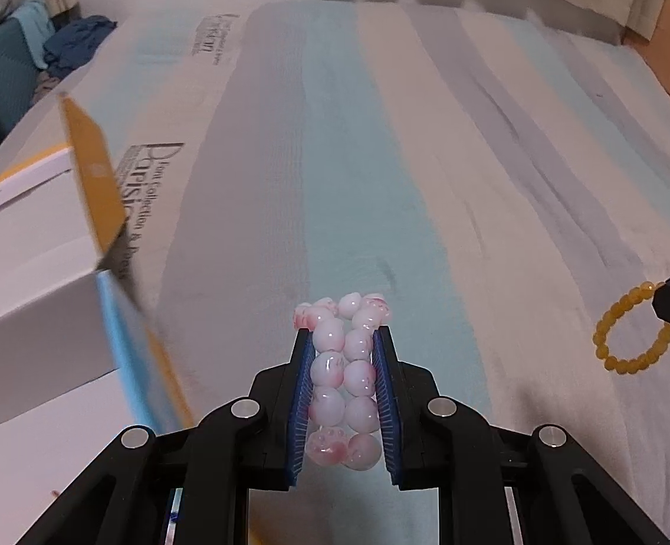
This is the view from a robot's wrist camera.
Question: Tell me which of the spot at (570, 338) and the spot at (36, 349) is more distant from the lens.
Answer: The spot at (570, 338)

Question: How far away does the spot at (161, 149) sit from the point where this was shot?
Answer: ~48 cm

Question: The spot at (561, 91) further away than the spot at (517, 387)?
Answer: Yes

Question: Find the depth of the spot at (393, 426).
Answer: ~8 cm

